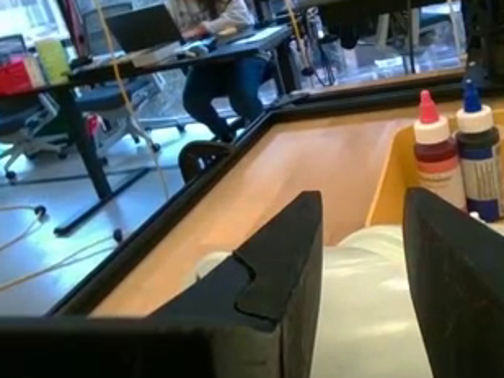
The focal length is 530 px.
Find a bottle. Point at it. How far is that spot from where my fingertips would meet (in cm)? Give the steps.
Where the fingertips would meet: pixel (365, 219), depth ≈ 11.0 cm
Bottle: pixel (436, 147), depth ≈ 43.6 cm
Forward = object depth - fingertip depth = 43.6 - 11.0 = 32.6 cm
Right of the fingertips ≈ 8.9 cm
Down from the fingertips ≈ -0.2 cm
Total distance = √(forward² + right² + down²) = √(32.6² + 8.9² + (-0.2)²) = 33.8 cm
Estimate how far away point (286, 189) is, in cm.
65.0
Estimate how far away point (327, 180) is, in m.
0.65
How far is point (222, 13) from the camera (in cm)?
278.7
